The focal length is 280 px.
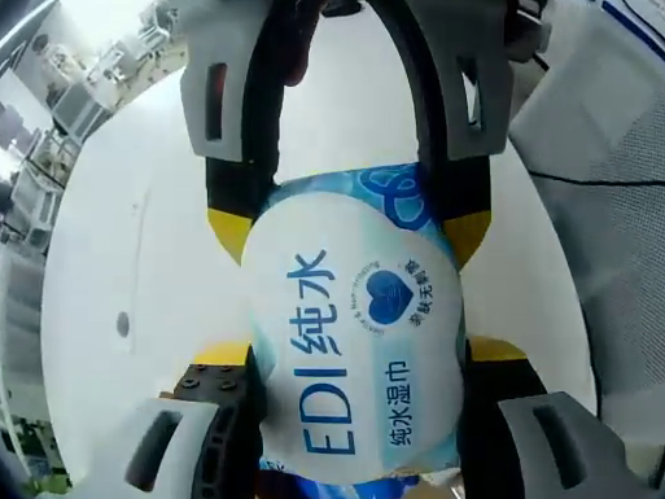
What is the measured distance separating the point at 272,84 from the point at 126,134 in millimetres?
750

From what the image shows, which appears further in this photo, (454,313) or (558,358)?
(558,358)

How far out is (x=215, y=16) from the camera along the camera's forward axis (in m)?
0.052

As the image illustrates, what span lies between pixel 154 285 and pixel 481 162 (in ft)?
1.340

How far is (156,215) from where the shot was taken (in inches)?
14.96

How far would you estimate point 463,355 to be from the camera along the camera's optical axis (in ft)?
0.277

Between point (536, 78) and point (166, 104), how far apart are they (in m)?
1.828

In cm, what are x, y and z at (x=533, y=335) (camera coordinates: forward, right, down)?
(20.4, 19.0, 8.9)

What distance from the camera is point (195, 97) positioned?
0.238ft

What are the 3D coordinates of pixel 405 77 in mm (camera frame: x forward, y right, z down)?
(343, 107, -257)

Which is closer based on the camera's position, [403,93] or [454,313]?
[454,313]

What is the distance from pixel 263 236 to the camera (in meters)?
0.099

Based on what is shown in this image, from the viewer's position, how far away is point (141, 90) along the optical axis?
2331 mm

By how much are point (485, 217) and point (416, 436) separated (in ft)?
0.271

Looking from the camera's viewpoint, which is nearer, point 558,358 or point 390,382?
point 390,382

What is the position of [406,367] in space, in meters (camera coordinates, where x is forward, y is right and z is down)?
(0.080, 0.023, 0.038)

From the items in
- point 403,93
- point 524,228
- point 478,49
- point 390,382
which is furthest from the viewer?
point 403,93

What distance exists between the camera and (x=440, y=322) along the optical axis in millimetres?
83

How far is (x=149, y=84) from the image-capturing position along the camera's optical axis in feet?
7.571

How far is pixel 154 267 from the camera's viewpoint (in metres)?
0.346

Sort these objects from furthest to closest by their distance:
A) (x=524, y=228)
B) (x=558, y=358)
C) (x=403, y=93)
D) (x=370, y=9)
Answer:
(x=370, y=9) > (x=403, y=93) > (x=524, y=228) > (x=558, y=358)

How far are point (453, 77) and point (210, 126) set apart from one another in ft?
0.257

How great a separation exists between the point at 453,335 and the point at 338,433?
0.051 meters
